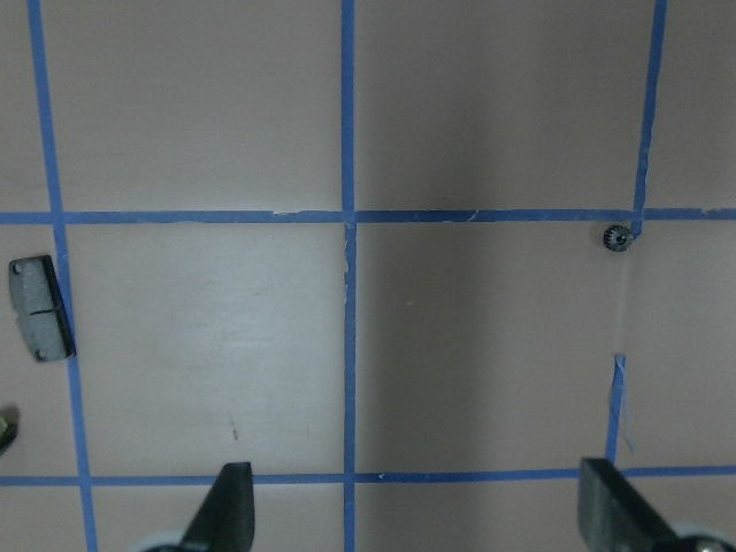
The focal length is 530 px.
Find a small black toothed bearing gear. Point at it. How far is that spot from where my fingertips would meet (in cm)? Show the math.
Where the fingertips would meet: pixel (412, 469), depth ≈ 16.0 cm
Small black toothed bearing gear: pixel (616, 236), depth ≈ 44.2 cm
Forward = object depth - fingertip depth = 44.2 - 16.0 = 28.2 cm
Right of the fingertips ≈ 19.1 cm
Down from the fingertips ≈ -9.2 cm
Straight-line distance = √(forward² + right² + down²) = √(28.2² + 19.1² + (-9.2)²) = 35.3 cm
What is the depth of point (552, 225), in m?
0.447
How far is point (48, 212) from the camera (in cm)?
43.4
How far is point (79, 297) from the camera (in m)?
0.449
